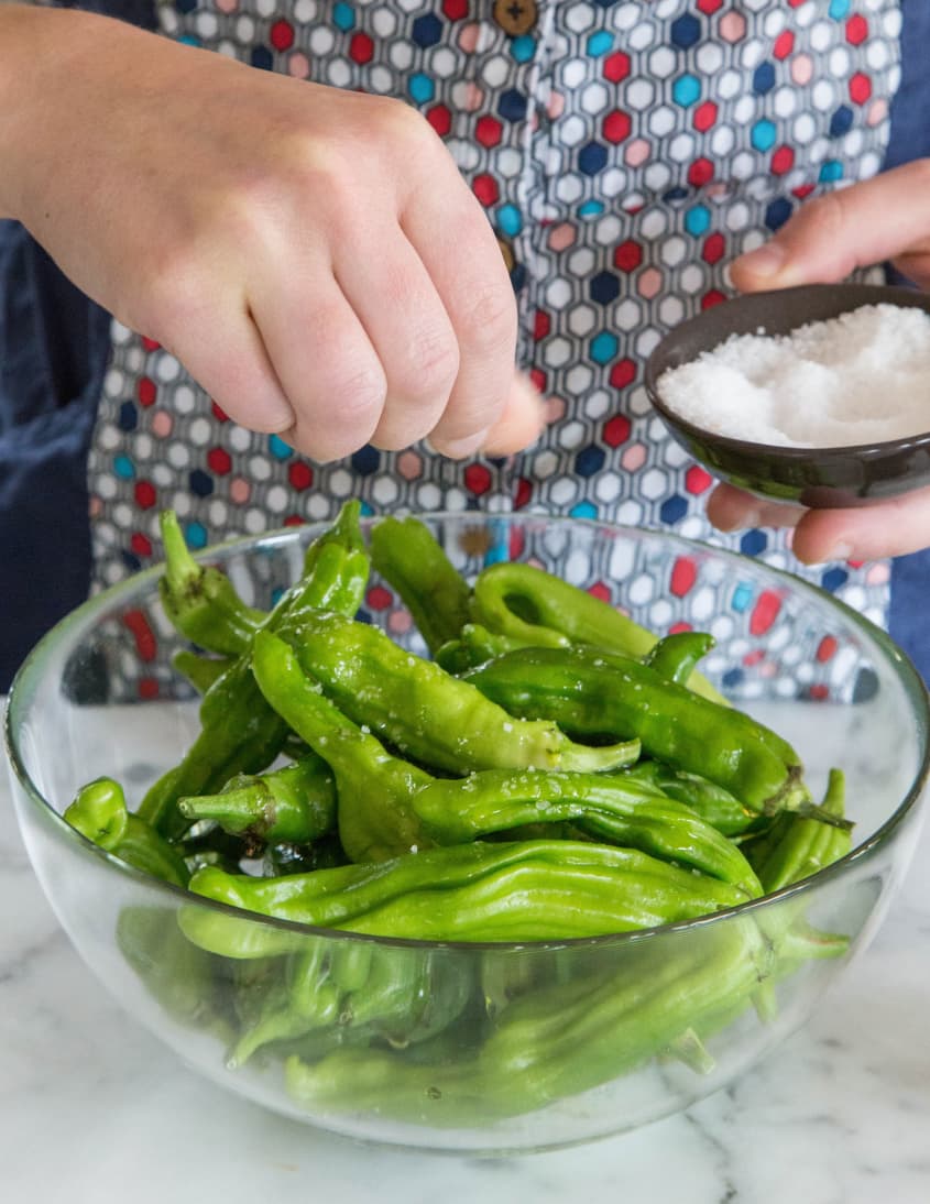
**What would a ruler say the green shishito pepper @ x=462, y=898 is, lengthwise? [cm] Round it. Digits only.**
11

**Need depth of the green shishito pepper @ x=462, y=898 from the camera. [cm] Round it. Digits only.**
44

